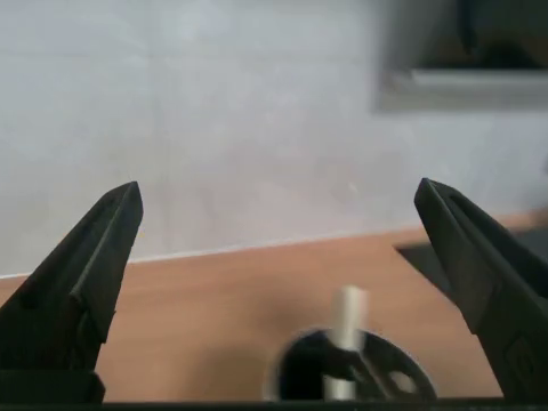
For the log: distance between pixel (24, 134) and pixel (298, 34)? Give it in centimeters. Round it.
48 cm
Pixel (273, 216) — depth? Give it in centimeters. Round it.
81 cm
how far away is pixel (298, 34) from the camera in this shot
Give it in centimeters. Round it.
64 cm
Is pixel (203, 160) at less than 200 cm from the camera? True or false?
true
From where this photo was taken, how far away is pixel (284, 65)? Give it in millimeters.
654 mm
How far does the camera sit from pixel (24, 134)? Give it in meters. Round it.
0.56 m
